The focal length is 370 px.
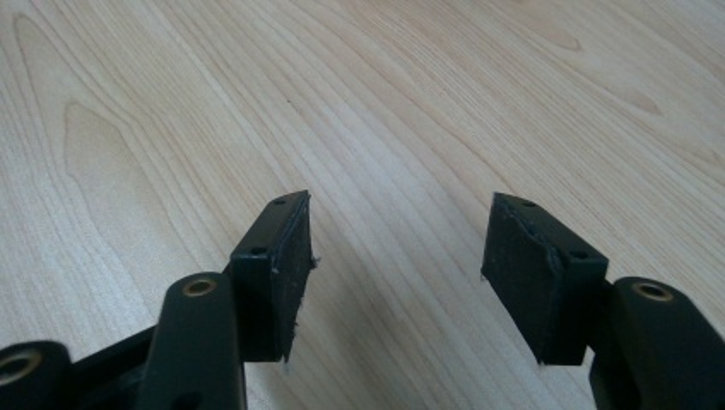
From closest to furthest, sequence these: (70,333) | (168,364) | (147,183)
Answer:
(168,364), (70,333), (147,183)

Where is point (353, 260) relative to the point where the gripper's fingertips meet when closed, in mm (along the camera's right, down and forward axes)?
(-12, 14, 25)

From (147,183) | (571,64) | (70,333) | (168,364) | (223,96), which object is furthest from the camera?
(571,64)

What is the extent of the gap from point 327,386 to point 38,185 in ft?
0.418

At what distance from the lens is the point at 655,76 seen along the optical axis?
0.640 ft

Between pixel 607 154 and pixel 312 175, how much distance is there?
0.135 m

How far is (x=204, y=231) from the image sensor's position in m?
0.136

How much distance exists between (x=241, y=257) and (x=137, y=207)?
0.299 feet

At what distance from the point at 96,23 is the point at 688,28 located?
316 mm

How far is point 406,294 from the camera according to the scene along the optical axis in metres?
0.134

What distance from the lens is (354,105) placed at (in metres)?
0.167

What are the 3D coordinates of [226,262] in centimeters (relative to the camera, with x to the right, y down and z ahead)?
(-4.8, 2.0, 13.2)

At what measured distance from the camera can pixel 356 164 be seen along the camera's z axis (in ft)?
0.505

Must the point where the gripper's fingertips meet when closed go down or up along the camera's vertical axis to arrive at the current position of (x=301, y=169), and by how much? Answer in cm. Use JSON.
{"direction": "up", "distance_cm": 2.1}

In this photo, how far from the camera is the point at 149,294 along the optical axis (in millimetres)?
124

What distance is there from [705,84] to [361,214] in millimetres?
201

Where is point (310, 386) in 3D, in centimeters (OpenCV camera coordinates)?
(-1.6, 5.8, 11.8)

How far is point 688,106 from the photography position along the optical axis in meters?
0.188

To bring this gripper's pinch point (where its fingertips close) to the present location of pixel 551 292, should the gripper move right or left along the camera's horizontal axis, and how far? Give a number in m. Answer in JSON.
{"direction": "right", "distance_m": 0.028}

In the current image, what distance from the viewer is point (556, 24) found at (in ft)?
0.669

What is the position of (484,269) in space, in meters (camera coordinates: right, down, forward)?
(0.039, 0.021, 0.119)

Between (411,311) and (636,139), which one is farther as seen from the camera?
(636,139)

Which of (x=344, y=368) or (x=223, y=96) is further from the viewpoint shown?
(x=223, y=96)

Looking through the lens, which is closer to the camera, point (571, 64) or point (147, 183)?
point (147, 183)

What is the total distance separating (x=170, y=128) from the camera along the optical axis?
15.2cm

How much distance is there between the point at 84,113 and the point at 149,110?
25 millimetres

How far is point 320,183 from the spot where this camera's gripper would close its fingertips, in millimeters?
47
